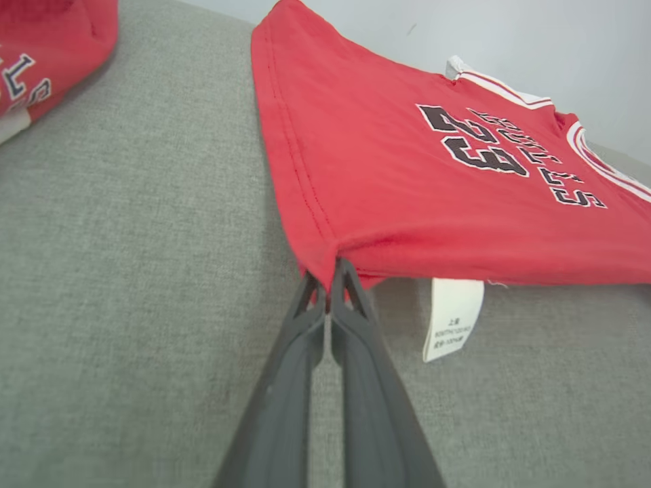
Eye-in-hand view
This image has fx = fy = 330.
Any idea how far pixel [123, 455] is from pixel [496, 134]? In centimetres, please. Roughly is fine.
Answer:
34 centimetres
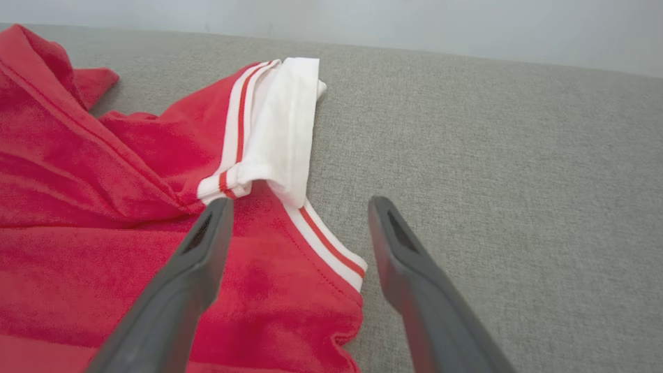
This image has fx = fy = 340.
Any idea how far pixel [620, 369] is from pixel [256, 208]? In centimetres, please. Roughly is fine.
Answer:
17 centimetres
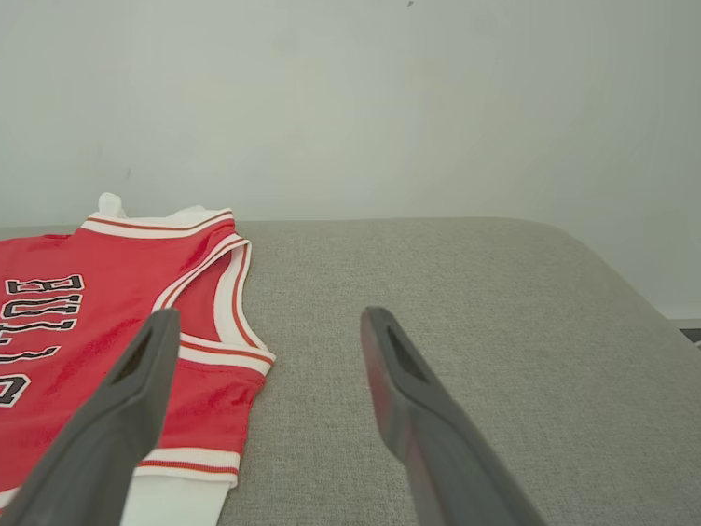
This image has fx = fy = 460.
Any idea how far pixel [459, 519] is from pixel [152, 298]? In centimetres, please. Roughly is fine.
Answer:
31 centimetres
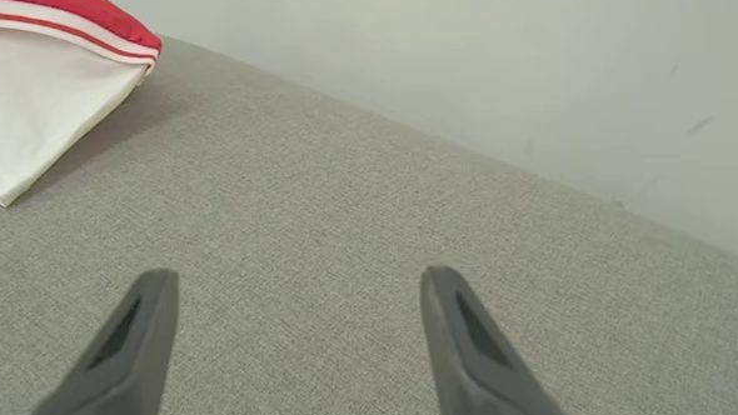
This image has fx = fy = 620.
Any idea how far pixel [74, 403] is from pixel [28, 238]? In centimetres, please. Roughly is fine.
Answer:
25 centimetres
